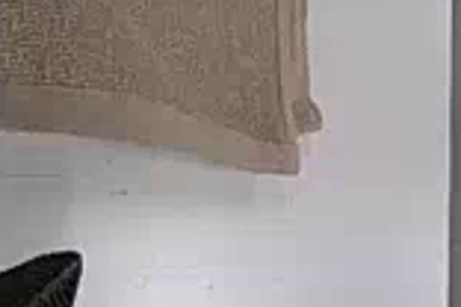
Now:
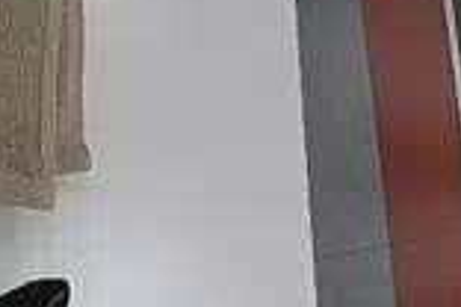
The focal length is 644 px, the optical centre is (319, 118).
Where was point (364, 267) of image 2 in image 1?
hidden
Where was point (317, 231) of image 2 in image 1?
hidden
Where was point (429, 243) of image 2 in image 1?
out of view
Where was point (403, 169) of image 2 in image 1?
out of view
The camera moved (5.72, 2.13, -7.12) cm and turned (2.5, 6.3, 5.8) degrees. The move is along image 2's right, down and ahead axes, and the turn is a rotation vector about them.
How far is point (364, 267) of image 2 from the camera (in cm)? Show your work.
Same point in image 1: hidden, so can't triangulate
Depth by eye ~ 209.3 cm
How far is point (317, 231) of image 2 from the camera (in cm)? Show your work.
Same point in image 1: hidden, so can't triangulate
Depth by eye ~ 191.2 cm
